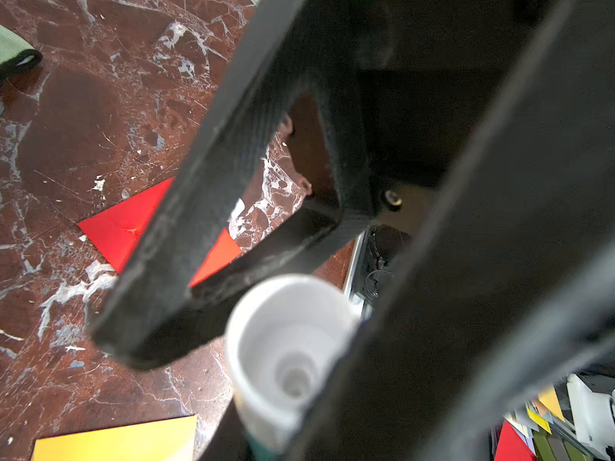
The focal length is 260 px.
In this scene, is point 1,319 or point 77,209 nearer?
point 1,319

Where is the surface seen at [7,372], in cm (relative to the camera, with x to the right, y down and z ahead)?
(-21.5, 9.5, 17.6)

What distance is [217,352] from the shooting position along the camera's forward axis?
26.2cm

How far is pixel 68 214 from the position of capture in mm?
220

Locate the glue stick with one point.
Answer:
[281, 351]

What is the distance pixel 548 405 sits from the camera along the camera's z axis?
503mm

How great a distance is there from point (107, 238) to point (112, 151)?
0.286 feet

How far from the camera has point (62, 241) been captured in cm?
21.3

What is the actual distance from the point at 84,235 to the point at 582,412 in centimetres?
109.5

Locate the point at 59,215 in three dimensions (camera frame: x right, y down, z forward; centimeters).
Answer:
(-21.7, -1.2, 21.7)

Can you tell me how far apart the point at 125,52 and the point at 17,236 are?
0.221 m

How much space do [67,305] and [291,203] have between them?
0.860 ft

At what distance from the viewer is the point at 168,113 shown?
0.302 m

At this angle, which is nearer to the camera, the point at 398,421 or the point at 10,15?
the point at 398,421

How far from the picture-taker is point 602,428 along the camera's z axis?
669mm

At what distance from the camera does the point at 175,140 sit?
29.8cm

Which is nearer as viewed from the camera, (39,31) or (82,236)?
(82,236)

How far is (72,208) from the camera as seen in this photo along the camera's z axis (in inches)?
8.79
